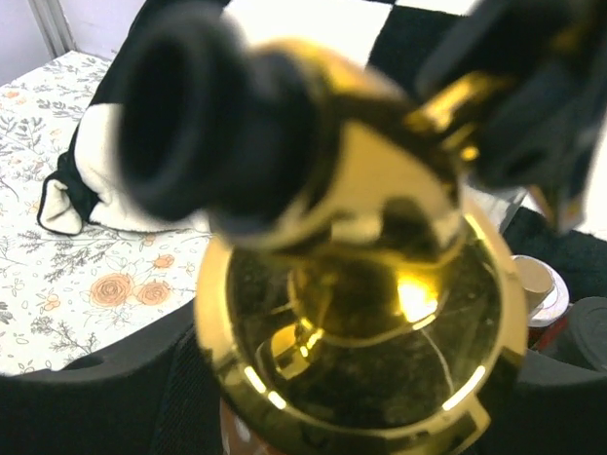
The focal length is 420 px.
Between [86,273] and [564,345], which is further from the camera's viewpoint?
[86,273]

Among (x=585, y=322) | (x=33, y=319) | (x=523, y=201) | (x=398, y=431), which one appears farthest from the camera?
(x=33, y=319)

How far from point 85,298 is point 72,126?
11.52 inches

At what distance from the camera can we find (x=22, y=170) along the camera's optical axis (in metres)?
0.520

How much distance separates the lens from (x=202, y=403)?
0.300ft

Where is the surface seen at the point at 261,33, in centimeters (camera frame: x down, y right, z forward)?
(-17.4, -3.7, 37.8)

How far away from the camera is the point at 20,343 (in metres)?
0.372

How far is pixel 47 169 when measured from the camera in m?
0.525

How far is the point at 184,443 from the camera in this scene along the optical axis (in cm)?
8.2

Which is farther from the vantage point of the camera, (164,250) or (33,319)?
(164,250)

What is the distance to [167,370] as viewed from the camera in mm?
75

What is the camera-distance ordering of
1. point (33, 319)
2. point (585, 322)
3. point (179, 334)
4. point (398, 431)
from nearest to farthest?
point (398, 431), point (179, 334), point (585, 322), point (33, 319)

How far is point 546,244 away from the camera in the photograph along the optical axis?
34.2 centimetres

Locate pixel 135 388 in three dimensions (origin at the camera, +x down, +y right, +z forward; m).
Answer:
(0.024, -0.024, 0.062)

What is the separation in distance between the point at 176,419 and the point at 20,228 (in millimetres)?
470

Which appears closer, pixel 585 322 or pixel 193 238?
pixel 585 322

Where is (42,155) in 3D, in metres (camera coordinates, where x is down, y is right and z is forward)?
(-0.090, -0.326, 0.541)

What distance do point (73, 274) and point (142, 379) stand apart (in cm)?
41.0

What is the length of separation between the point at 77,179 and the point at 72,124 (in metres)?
0.183

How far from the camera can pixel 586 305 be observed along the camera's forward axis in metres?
0.127

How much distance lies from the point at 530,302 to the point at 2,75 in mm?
802

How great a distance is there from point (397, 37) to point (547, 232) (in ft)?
0.689

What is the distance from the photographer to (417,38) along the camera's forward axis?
1.168ft
